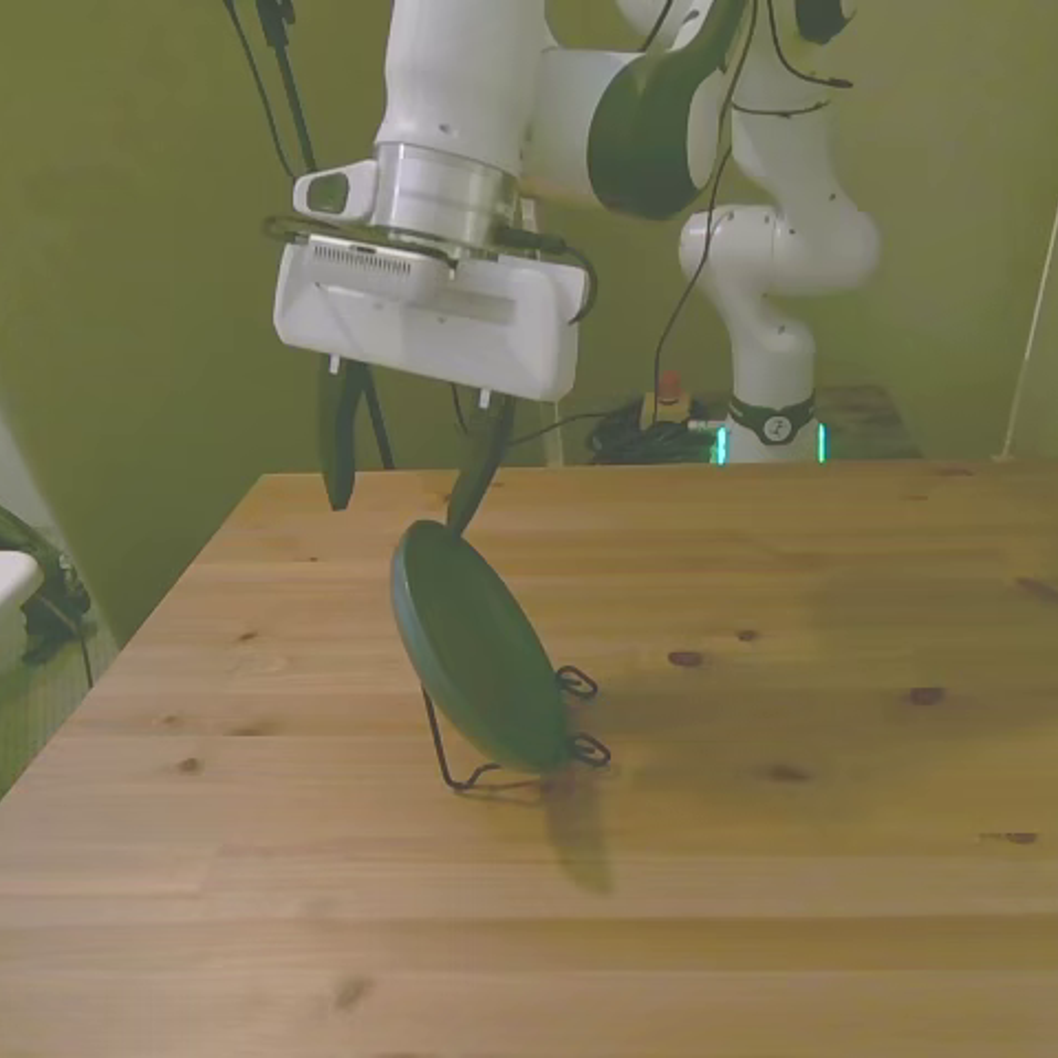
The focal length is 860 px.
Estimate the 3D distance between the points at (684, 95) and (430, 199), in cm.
16.4
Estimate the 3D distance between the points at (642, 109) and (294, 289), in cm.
24.2
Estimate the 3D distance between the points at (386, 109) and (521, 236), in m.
0.102
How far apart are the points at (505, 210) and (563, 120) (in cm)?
7.3
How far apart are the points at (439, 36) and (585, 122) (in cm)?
9.7
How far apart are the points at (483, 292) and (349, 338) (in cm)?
9.5
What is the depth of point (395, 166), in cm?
48.1
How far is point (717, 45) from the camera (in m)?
0.556
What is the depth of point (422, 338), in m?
0.518
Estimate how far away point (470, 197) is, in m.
0.488
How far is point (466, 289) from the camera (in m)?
0.509
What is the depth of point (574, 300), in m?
0.503
